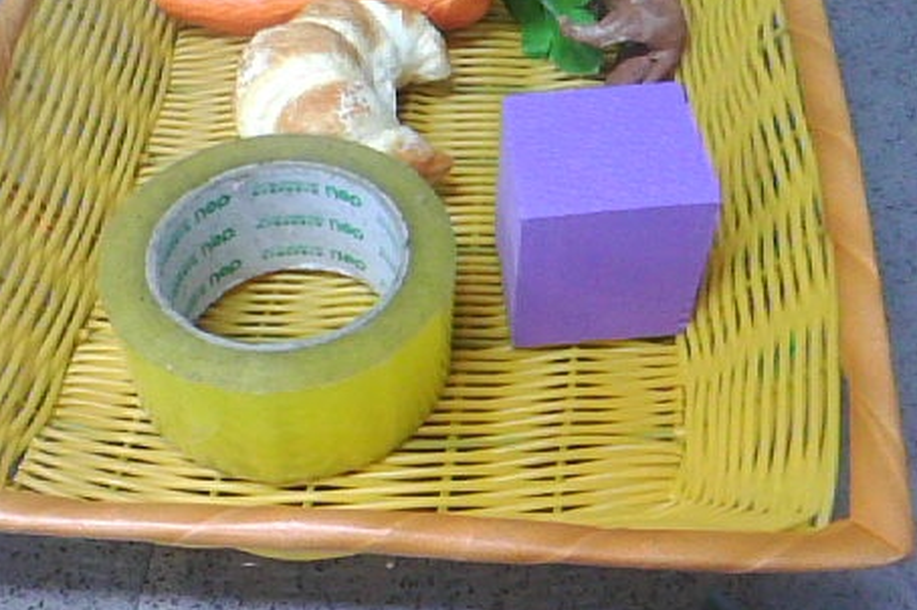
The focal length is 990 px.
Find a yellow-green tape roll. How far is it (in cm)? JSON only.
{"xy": [297, 411], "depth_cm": 28.4}
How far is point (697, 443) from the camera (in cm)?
31.0
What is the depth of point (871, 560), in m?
0.237
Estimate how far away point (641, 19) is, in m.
0.401
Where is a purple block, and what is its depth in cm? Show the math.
Position in the image: (608, 182)
Endpoints: (598, 86), (618, 338)
Size in pixels = √((618 − 598)² + (338 − 86)²) = 253 px
Physical size ≈ 8.2 cm
Depth = focal length × physical size ÷ size in pixels = 990 × 8.2 ÷ 253 = 32.1 cm
